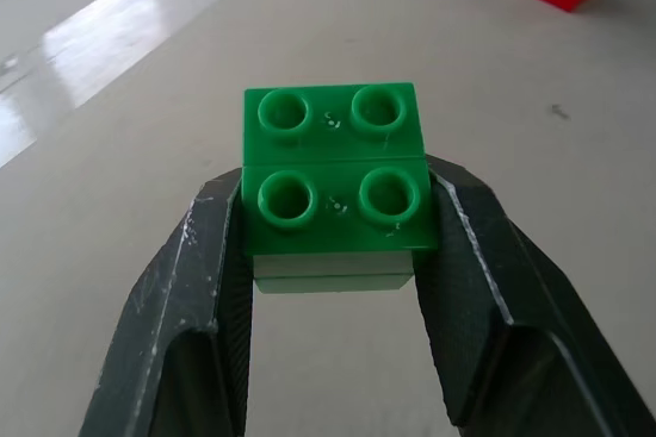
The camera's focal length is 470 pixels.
A grasp on the green cube at pixel <336, 186> requires a jaw opening of about 3.2cm.
The green cube at pixel <336, 186> has a depth from the camera of 8.1cm.
